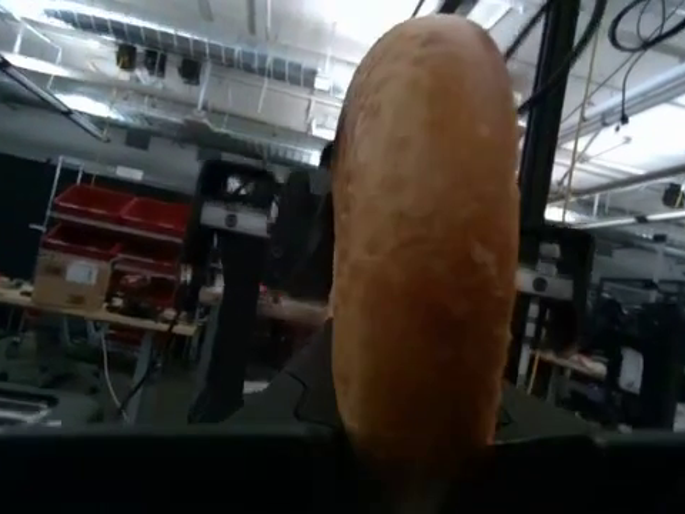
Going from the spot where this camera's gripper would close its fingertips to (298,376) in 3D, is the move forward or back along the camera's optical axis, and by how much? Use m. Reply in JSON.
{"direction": "back", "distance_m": 0.036}

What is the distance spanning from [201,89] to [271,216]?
173.38 inches

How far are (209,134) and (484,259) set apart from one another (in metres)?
4.965

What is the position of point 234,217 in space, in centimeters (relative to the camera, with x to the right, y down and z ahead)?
(-5.4, -2.0, 23.3)

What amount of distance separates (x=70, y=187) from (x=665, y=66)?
15.815 ft

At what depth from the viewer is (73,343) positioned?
11.097 feet

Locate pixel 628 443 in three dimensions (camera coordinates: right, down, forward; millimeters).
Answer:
(22, 14, 35)

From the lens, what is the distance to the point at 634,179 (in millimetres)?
4512

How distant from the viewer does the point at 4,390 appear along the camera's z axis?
0.513 m

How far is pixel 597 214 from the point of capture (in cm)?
499.7

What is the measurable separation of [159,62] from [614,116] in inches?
153.06

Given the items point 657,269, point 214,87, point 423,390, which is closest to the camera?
point 423,390

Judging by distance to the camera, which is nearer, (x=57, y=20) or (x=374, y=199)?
(x=374, y=199)

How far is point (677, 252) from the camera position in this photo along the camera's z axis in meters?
4.858

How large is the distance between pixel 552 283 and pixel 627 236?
5585 millimetres

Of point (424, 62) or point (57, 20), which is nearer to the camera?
point (424, 62)

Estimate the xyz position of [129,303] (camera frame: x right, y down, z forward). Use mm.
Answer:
(-1304, 284, 2799)

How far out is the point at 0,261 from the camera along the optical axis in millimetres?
3970

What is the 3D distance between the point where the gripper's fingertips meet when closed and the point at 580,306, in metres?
0.141

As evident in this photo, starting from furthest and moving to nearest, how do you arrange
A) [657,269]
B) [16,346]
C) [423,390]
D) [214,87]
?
1. [657,269]
2. [214,87]
3. [16,346]
4. [423,390]

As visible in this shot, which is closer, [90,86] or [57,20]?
[57,20]

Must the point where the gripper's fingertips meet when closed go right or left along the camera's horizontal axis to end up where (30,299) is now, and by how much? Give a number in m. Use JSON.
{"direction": "left", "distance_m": 1.675}

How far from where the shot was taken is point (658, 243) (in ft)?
16.087

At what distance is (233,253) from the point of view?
9.20 inches

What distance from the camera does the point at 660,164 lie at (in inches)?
169.95

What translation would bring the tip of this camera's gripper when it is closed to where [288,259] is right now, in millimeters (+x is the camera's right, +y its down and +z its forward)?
(-33, -19, 96)

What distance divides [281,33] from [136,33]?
1215 mm
